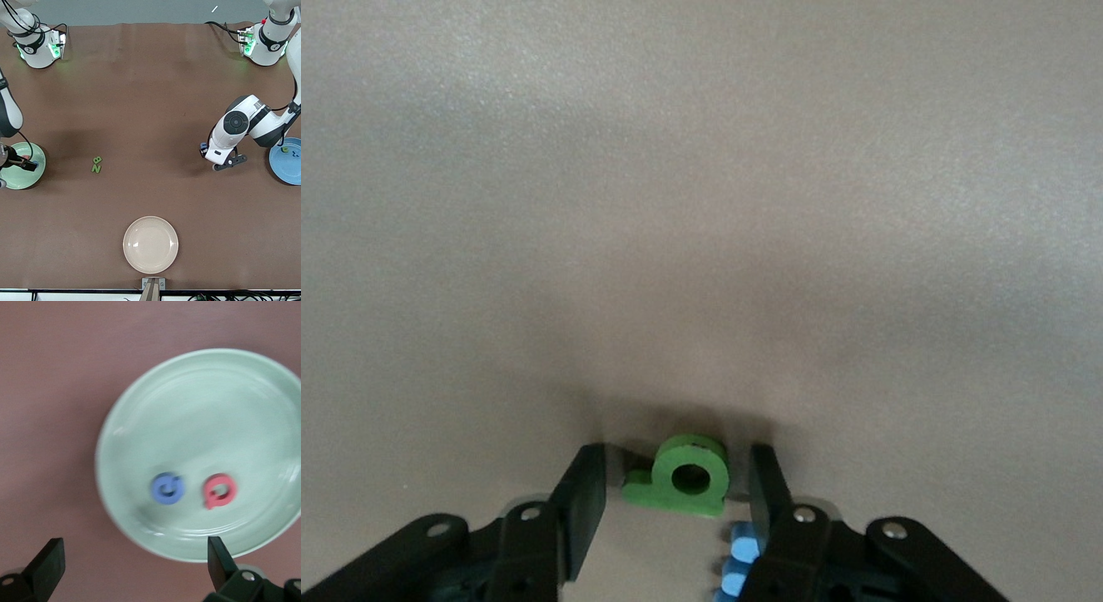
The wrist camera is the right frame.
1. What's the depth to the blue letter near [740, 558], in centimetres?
15.3 centimetres
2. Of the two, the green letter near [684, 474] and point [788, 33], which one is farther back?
the green letter near [684, 474]
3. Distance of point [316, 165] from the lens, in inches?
5.5 inches
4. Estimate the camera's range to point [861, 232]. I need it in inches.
5.3 inches
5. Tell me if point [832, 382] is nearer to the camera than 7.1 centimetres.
no
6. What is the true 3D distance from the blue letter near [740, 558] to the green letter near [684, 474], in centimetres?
3.2 centimetres
